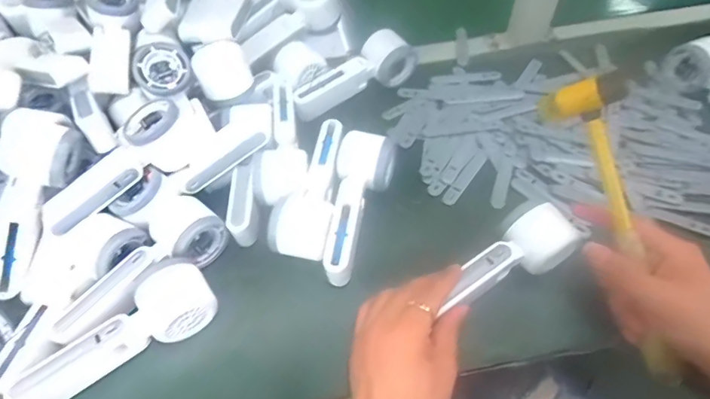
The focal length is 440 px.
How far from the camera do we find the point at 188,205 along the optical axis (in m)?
0.443

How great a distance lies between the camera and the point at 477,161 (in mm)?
503

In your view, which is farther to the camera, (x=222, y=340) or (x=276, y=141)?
(x=276, y=141)

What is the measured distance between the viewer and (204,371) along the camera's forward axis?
1.357ft

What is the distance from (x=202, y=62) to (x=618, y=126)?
0.482 metres

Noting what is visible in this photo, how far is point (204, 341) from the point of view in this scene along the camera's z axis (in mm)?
416

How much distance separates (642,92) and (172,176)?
0.565m

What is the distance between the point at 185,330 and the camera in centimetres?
38.5

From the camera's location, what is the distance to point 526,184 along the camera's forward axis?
0.487 meters

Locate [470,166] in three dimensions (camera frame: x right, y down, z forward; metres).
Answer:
(0.130, -0.037, 0.498)

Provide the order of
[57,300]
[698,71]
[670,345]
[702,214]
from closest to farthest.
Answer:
[670,345] < [57,300] < [702,214] < [698,71]

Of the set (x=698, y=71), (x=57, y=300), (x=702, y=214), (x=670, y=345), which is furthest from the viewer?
(x=698, y=71)

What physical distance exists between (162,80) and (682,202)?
56.8cm

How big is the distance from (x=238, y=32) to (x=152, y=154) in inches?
7.17

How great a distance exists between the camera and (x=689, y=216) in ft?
1.501

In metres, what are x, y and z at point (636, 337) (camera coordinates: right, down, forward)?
(0.231, 0.114, 0.364)

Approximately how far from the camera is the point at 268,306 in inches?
16.97

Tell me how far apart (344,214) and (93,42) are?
0.371 m

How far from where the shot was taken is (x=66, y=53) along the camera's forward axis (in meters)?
0.505

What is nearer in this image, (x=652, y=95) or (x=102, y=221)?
(x=102, y=221)

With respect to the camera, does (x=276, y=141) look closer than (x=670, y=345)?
No

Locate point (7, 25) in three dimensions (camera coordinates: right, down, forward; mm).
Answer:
(-477, -240, 608)

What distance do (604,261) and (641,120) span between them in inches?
10.40
